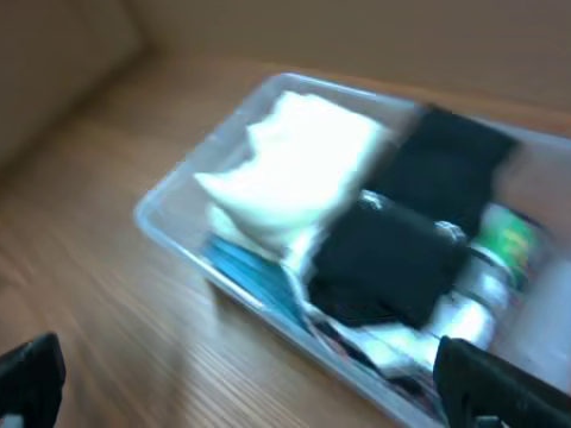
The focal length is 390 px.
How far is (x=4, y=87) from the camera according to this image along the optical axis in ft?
2.421

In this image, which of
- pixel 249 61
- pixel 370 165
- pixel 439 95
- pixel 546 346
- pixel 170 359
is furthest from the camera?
pixel 249 61

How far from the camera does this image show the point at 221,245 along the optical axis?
45.8 cm

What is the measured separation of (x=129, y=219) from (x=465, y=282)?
48.4cm

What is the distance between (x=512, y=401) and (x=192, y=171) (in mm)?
410

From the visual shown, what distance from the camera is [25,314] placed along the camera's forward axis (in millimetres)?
528

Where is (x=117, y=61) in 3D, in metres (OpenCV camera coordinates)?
(-0.415, -0.377, 0.918)

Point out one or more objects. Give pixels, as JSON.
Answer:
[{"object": "container", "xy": [165, 226]}]

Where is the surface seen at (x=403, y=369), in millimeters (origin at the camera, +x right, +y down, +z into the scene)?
(93, 123, 311)

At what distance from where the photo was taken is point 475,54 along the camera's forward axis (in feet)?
1.799

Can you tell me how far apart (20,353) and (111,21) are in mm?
989

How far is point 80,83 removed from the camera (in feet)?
2.837

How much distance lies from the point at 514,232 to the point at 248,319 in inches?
11.45

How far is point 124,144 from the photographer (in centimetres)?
72.6

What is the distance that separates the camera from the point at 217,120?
0.705m

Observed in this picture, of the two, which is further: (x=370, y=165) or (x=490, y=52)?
(x=490, y=52)

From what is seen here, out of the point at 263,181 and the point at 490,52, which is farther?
the point at 490,52

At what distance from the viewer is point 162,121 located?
0.742m
